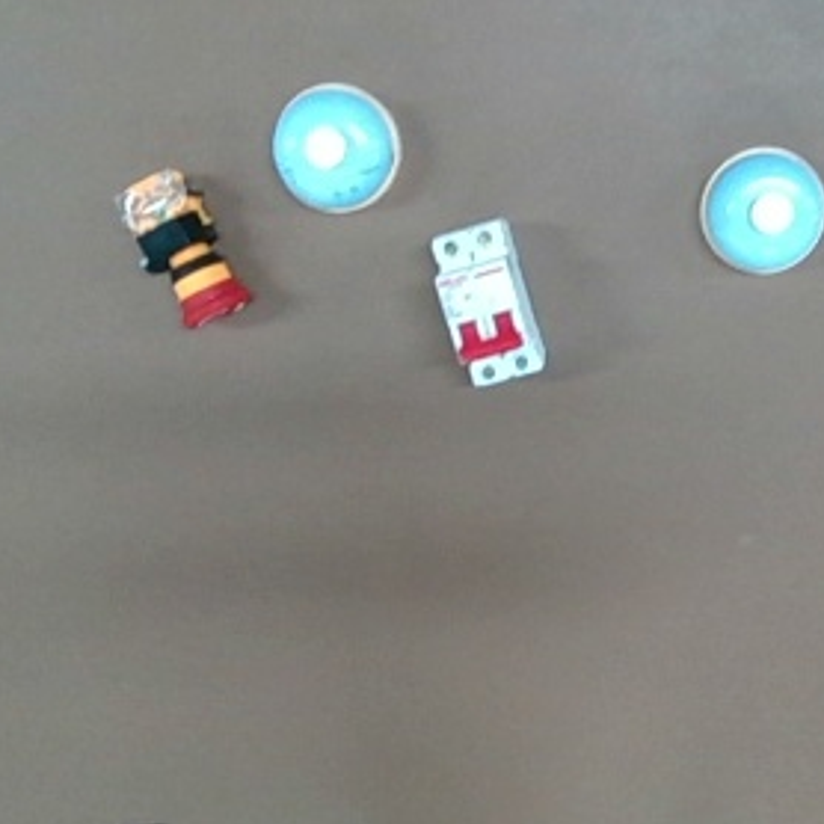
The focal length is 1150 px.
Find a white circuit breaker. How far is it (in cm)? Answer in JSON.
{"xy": [478, 274], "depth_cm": 54.8}
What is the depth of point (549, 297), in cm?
61.3
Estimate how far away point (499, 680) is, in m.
0.66
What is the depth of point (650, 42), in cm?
58.2
